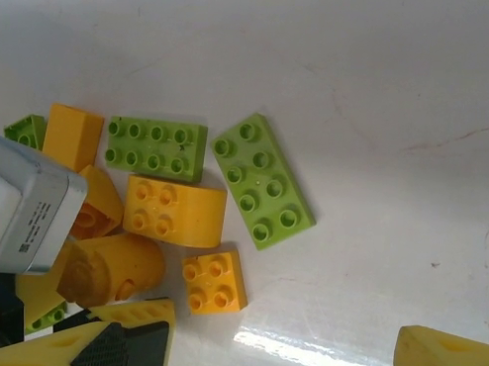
Q1. If a text caption were centered exactly between the lime green lego seen at [28, 132] and the green brick seen at [276, 213], on which side of the caption would the lime green lego seen at [28, 132] be: left or right?
A1. left

Q2. To switch this shot from landscape to portrait, suppose you rotate it a quarter turn to the left, counterclockwise. Would the lime green lego seen at [28, 132] then sit above or below the green brick seen at [276, 213]?
A2. below

